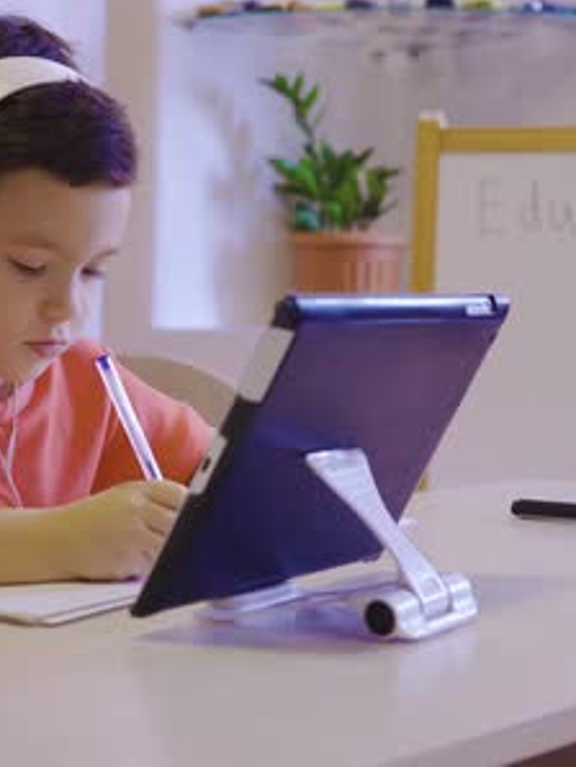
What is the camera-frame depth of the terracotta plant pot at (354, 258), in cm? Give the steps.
Edges: (290, 262), (403, 262)
Actual span across the view ≈ 21.2 cm
Span in pixels = 403 − 290 = 113 px
Focal length ≈ 1670 px
Depth = focal length × actual span ÷ span in pixels = 1670 × 21.2 ÷ 113 = 313.3 cm
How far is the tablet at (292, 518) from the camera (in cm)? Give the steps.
Edges: (131, 613), (507, 301)
Actual span across the view ≈ 26.5 cm
Span in pixels = √((507 − 131)² + (613 − 301)²) = 489 px
Depth = focal length × actual span ÷ span in pixels = 1670 × 26.5 ÷ 489 = 90.5 cm
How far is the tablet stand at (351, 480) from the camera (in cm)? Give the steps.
Edges: (208, 607), (478, 605)
Actual span across the view ≈ 15.1 cm
Span in pixels = √((478 − 208)² + (607 − 605)²) = 270 px
Depth = focal length × actual span ÷ span in pixels = 1670 × 15.1 ÷ 270 = 93.4 cm
